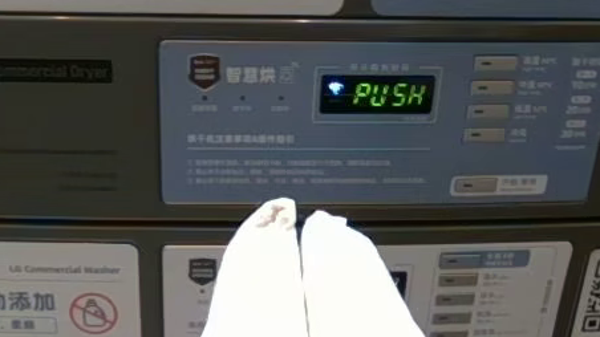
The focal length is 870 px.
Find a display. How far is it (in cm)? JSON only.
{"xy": [351, 92], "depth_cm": 52.3}
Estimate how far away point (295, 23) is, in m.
0.502
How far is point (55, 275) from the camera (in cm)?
58.1
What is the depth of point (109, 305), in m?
0.591
